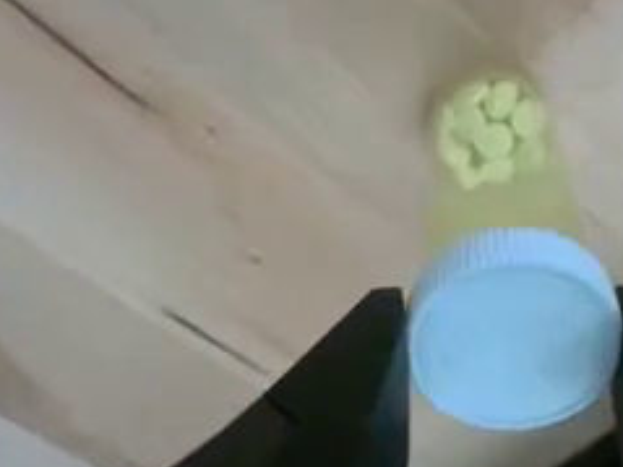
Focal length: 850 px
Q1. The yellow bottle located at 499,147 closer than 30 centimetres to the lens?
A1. Yes

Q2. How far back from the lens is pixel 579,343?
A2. Roughly 9.7 centimetres

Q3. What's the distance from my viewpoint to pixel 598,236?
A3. Roughly 16.5 centimetres

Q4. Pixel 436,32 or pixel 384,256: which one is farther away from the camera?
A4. Pixel 384,256

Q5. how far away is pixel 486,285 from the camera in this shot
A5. Roughly 9.5 centimetres

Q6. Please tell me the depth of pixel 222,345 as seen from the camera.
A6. Roughly 19.2 centimetres

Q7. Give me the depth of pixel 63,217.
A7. Roughly 17.7 centimetres

